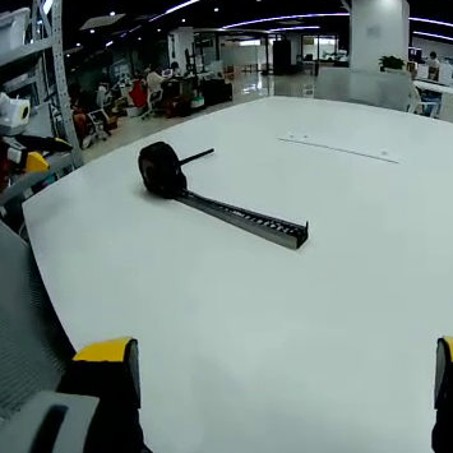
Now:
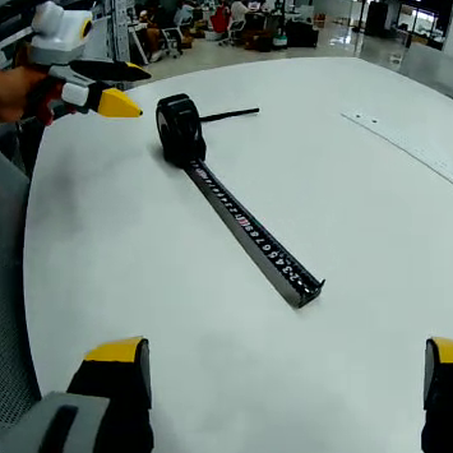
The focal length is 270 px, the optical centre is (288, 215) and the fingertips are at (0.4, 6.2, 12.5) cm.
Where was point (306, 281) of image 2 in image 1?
[296, 229]
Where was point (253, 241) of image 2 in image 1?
[248, 221]
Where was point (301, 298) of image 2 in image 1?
[297, 242]
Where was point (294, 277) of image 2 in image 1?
[286, 230]
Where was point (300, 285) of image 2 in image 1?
[292, 232]
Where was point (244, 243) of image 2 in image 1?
[241, 224]
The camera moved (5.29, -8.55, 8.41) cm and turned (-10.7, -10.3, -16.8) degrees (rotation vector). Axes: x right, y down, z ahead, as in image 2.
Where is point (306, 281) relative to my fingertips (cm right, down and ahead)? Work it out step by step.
In image 1: (296, 229)
Lens distortion: small
Corrected for the turn = (296, 229) rotated by (10.7, 10.3, 16.8) degrees = (348, 188)
Shift in y = 188 − 281 = -93 px
Pixels from centre = 188 − 215 = -27 px
Depth = (focal length × move down − pixels from centre × move ahead) ÷ shift = (270 × (-8.55) − (-27) × 8.41) ÷ (-93) = (-2308.5 − (-227.07)) ÷ (-93) = -2081.43 ÷ (-93) = 22.4 cm
Right of the camera ≈ 1.6 cm
Down from the camera ≈ 5.6 cm
From the fingertips = (right, down, depth) − fingertips = (1.6, 5.6, 22.4) − (0.4, 6.2, 12.5) = (1.2, -0.6, 9.9) cm
Is that point where the fingertips would close? no
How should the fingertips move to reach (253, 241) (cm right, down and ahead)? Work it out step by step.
In image 1: (248, 221)
Lens distortion: small
Corrected for the turn = (248, 221) rotated by (10.7, 10.3, 16.8) degrees = (303, 166)
Shift in y = 166 − 241 = -75 px
Pixels from centre = 166 − 215 = -49 px
Depth = (focal length × move down − pixels from centre × move ahead) ÷ shift = (270 × (-8.55) − (-49) × 8.41) ÷ (-75) = (-2308.5 − (-412.09)) ÷ (-75) = -1896.41 ÷ (-75) = 25.3 cm
Right of the camera = (x − centre x) × depth ÷ focal length = (253 − 288) × 25.3 ÷ 270 = -3.3 cm
Down from the camera = (y − centre y) × depth ÷ focal length = (241 − 215) × 25.3 ÷ 270 = 2.4 cm
From the fingertips = (right, down, depth) − fingertips = (-3.3, 2.4, 25.3) − (0.4, 6.2, 12.5) = (-3.7, -3.8, 12.8) cm
Is that point where the fingertips would close? no
